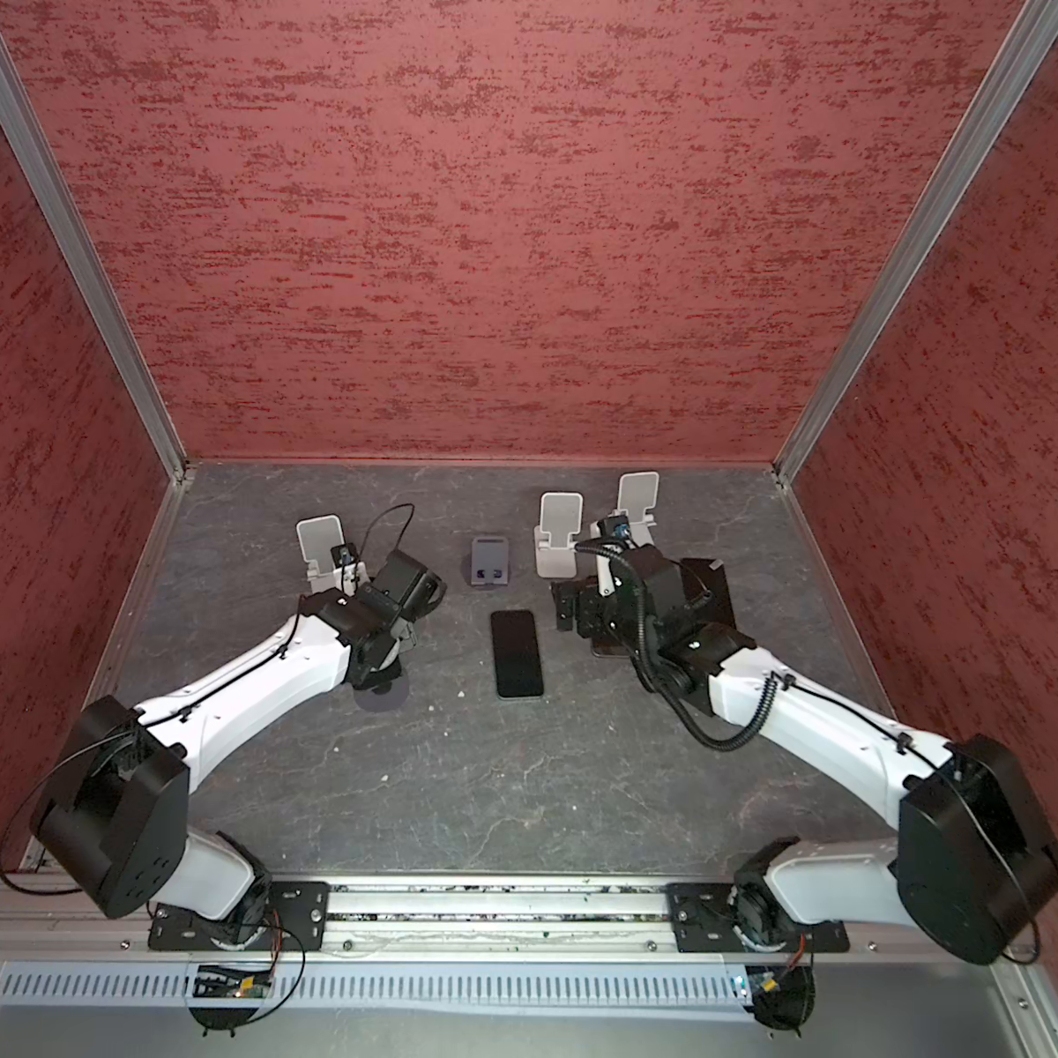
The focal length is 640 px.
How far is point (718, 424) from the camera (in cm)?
118.5
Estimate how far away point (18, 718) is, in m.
0.830
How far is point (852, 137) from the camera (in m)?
0.822
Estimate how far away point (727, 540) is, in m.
1.131
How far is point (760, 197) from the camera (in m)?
0.877
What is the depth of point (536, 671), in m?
0.971
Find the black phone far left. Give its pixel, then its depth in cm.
(522, 675), 95.1 cm
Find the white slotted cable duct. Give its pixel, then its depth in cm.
(444, 996), 71.6 cm
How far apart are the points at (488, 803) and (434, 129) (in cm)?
86.8
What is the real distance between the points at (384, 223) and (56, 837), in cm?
80.2
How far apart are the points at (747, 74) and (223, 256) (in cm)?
72.7
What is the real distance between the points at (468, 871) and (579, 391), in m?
0.773
